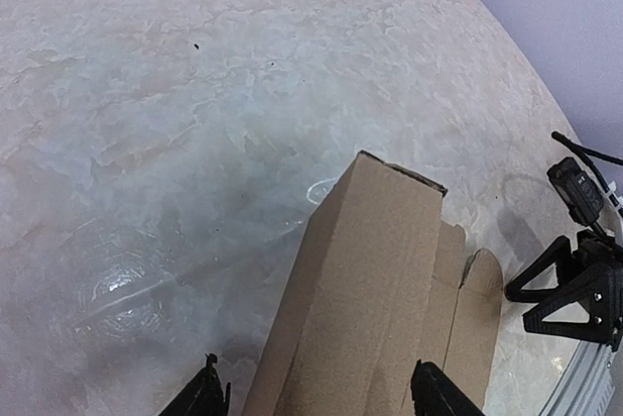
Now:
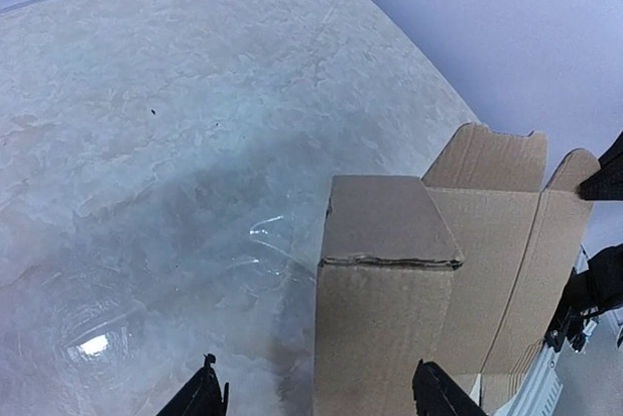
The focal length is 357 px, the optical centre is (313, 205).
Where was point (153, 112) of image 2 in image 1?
[196, 47]
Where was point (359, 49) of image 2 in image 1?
[427, 1]
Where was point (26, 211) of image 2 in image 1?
[36, 159]
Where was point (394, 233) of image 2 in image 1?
moved
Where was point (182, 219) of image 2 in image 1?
[227, 172]
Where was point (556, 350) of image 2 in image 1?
[614, 350]
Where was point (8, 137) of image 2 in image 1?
[22, 75]
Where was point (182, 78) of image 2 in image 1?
[232, 12]
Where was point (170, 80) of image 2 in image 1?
[218, 13]
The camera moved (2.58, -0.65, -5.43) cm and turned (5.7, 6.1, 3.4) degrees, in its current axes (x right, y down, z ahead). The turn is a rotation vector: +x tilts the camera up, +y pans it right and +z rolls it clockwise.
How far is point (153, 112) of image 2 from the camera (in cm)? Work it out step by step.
Match in image 1: (196, 47)
Lens distortion: too large to triangulate
Depth by eye: about 31.8 cm
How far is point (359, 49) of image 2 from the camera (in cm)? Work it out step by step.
Match in image 1: (427, 1)
Lens distortion: too large to triangulate
Depth by eye: about 53.2 cm
